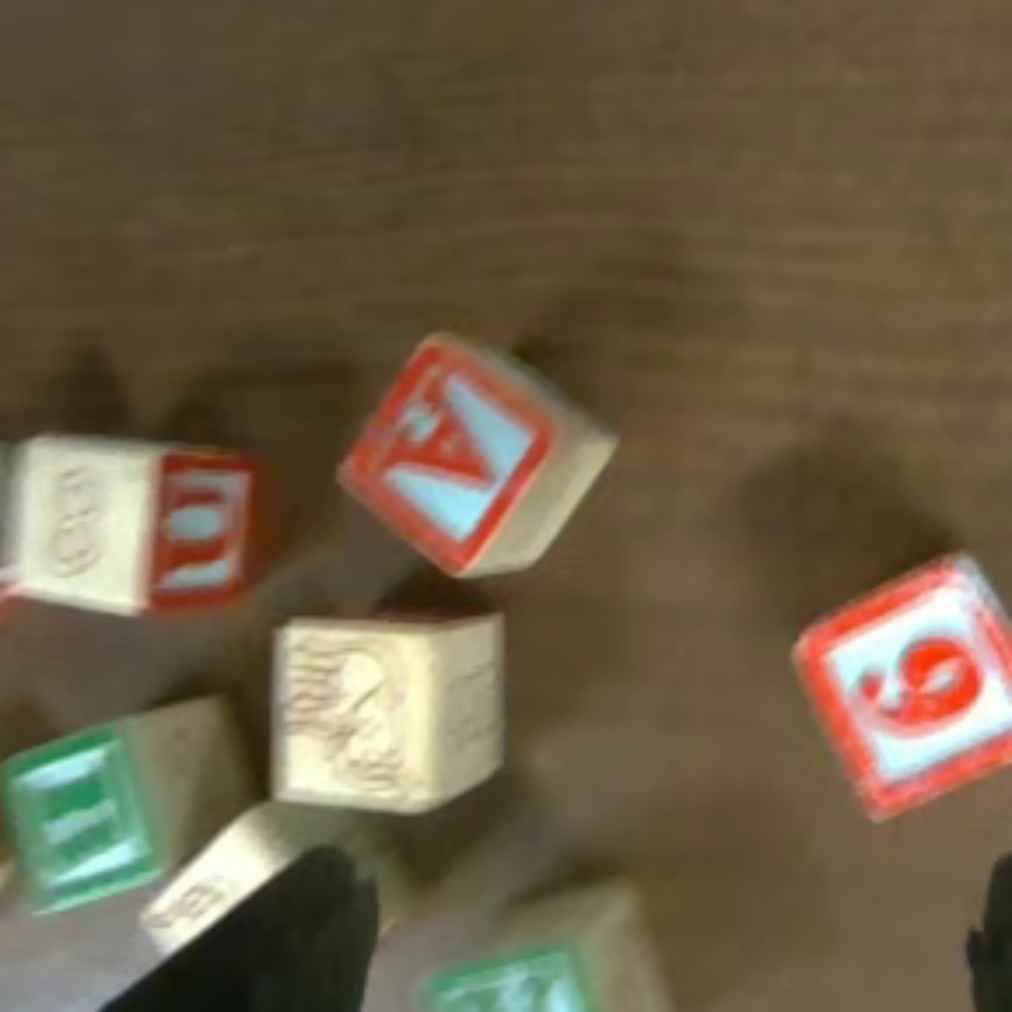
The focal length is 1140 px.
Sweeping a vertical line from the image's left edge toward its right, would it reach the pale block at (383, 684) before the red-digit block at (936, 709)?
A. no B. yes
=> B. yes
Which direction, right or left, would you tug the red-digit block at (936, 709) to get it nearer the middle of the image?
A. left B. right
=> A. left
